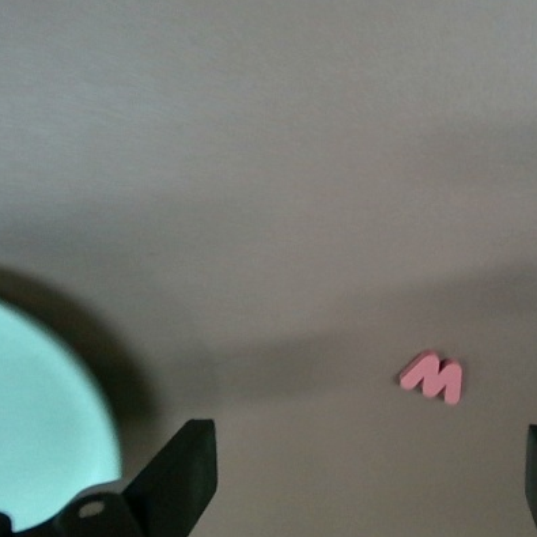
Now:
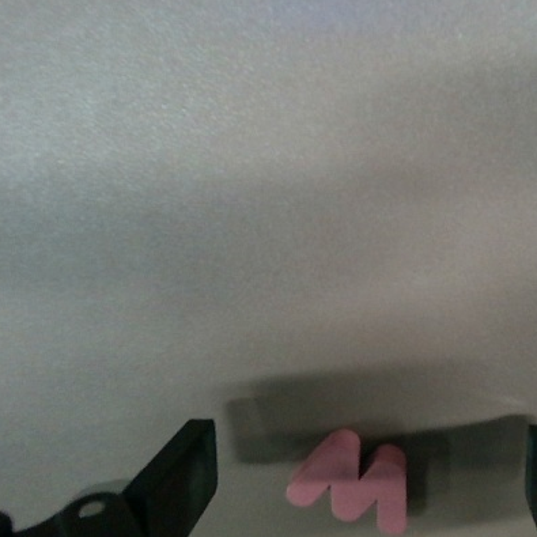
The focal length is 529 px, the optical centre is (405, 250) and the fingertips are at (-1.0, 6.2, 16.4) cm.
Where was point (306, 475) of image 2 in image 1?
[412, 371]
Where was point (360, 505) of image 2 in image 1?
[437, 388]
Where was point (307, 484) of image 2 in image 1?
[412, 377]
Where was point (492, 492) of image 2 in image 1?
[501, 385]
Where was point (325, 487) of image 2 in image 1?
[421, 378]
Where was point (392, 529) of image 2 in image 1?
[451, 401]
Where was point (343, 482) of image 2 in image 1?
[430, 376]
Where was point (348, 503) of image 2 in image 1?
[431, 387]
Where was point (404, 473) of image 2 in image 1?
[462, 370]
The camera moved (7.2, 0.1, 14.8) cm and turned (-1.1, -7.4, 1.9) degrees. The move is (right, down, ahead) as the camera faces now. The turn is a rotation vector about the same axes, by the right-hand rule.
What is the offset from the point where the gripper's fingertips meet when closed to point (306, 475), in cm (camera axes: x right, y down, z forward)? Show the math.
Match in image 1: (412, 371)
Lens distortion: small
With the camera's turn undone = (412, 371) rotated by (1.1, 7.4, -1.9) degrees = (485, 360)
Disparity in x = 485 − 306 = 179 px
Pixels from centre = 485 − 405 = 80 px
Depth = (focal length × move right − pixels from centre × move ahead) / disparity = (529 × 7.2 − 80 × 14.8) / 179 = (3808.8 − 1184) / 179 = 2624.8 / 179 = 14.7 cm
Right of the camera = (x − centre x) × depth / focal length = (306 − 405) × 14.7 / 529 = -2.8 cm
Down from the camera = (y − centre y) × depth / focal length = (475 − 250) × 14.7 / 529 = 6.3 cm
Offset = (right, down, depth) − fingertips = (-2.8, 6.3, 14.7) − (-1.0, 6.2, 16.4) = (-1.8, 0.1, -1.7) cm
Is that point where the fingertips would close? yes
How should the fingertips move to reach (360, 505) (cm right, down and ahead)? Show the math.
Match in image 1: (437, 388)
Lens distortion: small
With the camera's turn undone = (437, 388) rotated by (1.1, 7.4, -1.9) degrees = (511, 377)
Disparity in x = 511 − 360 = 151 px
Pixels from centre = 511 − 405 = 106 px
Depth = (focal length × move right − pixels from centre × move ahead) / disparity = (529 × 7.2 − 106 × 14.8) / 151 = (3808.8 − 1568.8) / 151 = 2240 / 151 = 14.8 cm
Right of the camera = (x − centre x) × depth / focal length = (360 − 405) × 14.8 / 529 = -1.3 cm
Down from the camera = (y − centre y) × depth / focal length = (505 − 250) × 14.8 / 529 = 7.1 cm
Offset = (right, down, depth) − fingertips = (-1.3, 7.1, 14.8) − (-1.0, 6.2, 16.4) = (-0.3, 0.9, -1.6) cm
Is that point where the fingertips would close? yes
